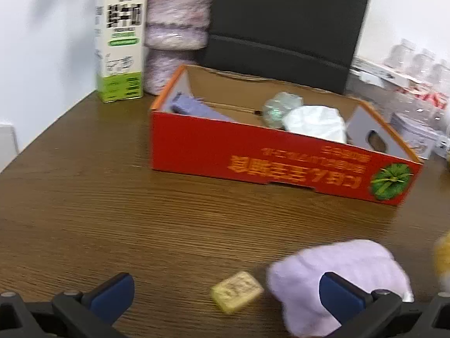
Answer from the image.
The distance of the small yellow block located at (236, 291) from the rolled purple towel located at (353, 260) is about 83 mm.
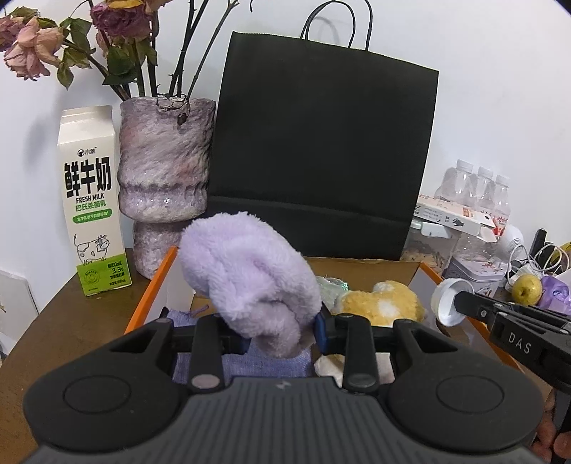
The distance of the lilac fleece roll located at (250, 278) from the folded blue-purple cloth located at (271, 364) is about 156 mm.
